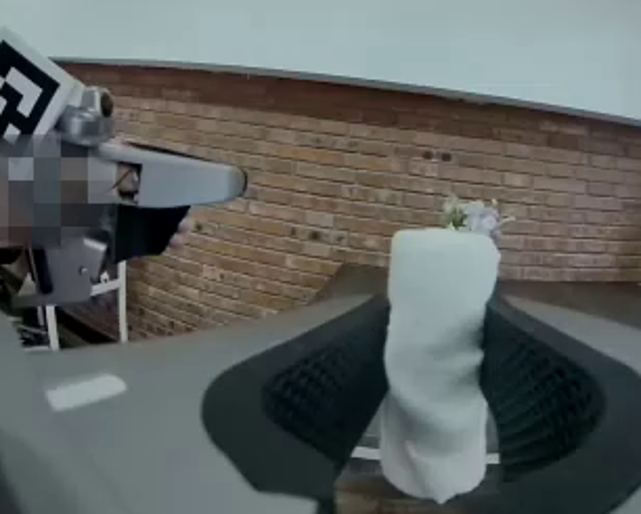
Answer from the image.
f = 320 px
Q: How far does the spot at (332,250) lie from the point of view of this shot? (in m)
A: About 1.228 m.
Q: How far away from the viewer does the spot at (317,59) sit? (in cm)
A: Around 96.8 cm.
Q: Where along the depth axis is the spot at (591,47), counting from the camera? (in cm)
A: 64.2 cm, roughly.
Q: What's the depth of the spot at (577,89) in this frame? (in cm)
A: Depth: 70.5 cm.
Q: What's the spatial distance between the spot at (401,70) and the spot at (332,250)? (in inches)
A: My estimate is 27.5 in.
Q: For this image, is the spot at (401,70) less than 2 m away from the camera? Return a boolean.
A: true
